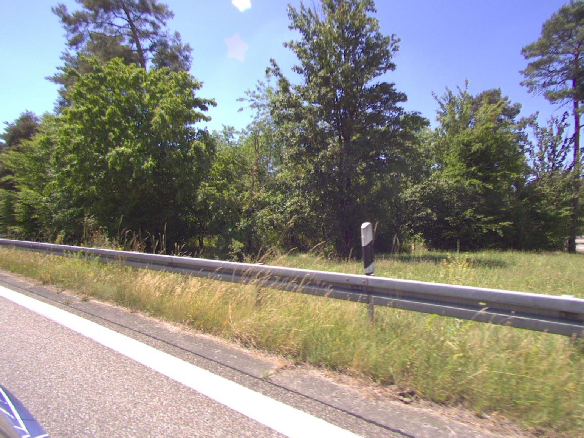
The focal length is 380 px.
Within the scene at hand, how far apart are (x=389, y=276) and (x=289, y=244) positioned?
1158 centimetres

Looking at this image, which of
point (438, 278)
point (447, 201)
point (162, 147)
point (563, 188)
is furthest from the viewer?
point (563, 188)

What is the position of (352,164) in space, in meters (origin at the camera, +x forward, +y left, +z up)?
(13.08, -2.12, 1.85)

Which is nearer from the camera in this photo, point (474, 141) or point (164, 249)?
point (164, 249)

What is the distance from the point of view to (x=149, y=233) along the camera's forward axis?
48.9 ft

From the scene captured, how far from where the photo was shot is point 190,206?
574 inches

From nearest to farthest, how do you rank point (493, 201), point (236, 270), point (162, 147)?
point (236, 270) < point (162, 147) < point (493, 201)

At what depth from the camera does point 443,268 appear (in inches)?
408

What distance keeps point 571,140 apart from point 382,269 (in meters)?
23.7

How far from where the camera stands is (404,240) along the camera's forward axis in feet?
62.3

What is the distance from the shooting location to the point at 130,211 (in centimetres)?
1333

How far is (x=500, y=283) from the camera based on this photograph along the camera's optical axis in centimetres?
793

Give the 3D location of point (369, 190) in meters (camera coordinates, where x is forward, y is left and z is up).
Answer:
(13.54, -2.80, 1.00)

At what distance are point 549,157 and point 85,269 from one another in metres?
28.7

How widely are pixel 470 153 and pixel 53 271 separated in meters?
19.8

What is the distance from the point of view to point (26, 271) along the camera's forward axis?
33.3ft

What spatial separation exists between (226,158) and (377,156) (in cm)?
627

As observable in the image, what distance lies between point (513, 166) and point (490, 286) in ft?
52.4

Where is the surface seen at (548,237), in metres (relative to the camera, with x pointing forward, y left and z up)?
(20.93, -14.64, -1.06)

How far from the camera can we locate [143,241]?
13.9m

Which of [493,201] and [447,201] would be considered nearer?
[493,201]

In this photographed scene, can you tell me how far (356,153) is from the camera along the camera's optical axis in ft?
42.8

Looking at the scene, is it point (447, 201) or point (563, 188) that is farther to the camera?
point (563, 188)
